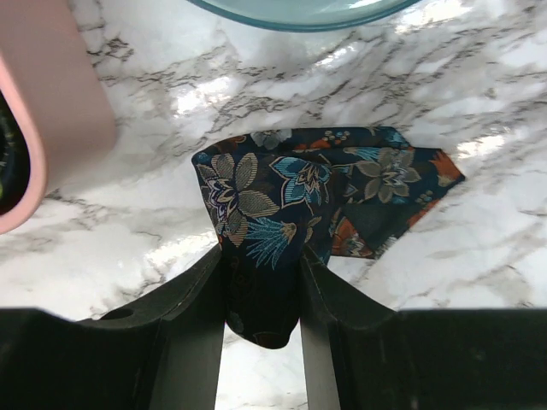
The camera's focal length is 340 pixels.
The camera is separated from the white marble desk @ [479, 282] by 22.5 cm.
Between the spot at [18, 234] and the spot at [31, 145], the one closer to the camera is the spot at [31, 145].
In camera coordinates, the spot at [141, 224] has a depth of 20.0 cm.
The distance from the camera to the spot at [382, 268] is 21.7 cm.
The estimated distance from the white marble desk @ [479, 282] to the spot at [18, 234] is 29.6 cm.
From the lens, the spot at [285, 79] is about 17.9 cm away.
From the camera's viewpoint, the farther of the spot at [54, 107] and the spot at [219, 130] is the spot at [219, 130].
